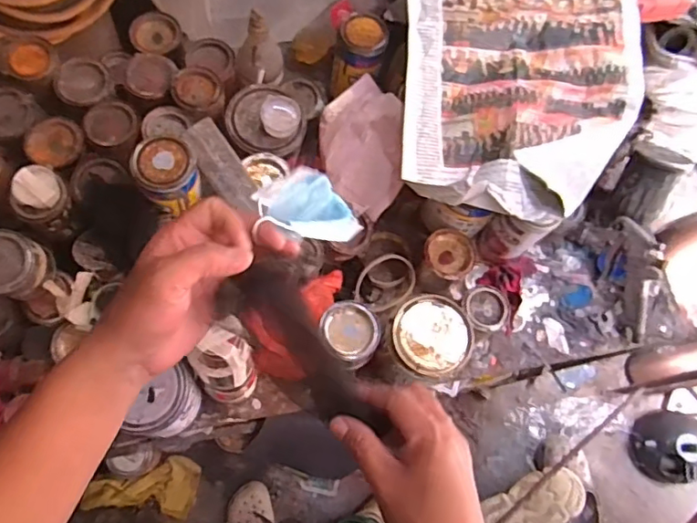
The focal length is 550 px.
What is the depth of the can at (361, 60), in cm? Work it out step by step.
Edges: (350, 15), (338, 96)
Actual size: about 12.1 cm
Size in pixels = sqrt((350 - 338)^2 + (96 - 15)^2) = 82 px
Distance = focal length * actual size / size in pixels = 550 * 12.1 / 82 = 81.2 cm
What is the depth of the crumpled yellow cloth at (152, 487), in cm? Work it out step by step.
Edges: (89, 485), (197, 495)
Actual size: about 26.8 cm
Size in pixels = sqrt((197 - 89)^2 + (495 - 485)^2) = 108 px
Distance = focal length * actual size / size in pixels = 550 * 26.8 / 108 = 136.5 cm
